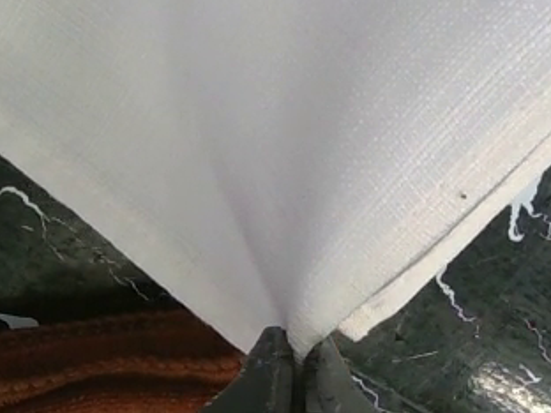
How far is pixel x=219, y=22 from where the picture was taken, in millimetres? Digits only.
171
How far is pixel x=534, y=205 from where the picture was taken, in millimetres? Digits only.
200
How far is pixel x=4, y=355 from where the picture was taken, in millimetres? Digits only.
189
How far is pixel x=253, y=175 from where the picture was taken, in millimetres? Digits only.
182
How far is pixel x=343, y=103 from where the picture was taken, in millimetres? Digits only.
176
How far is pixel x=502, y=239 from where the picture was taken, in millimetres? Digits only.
204
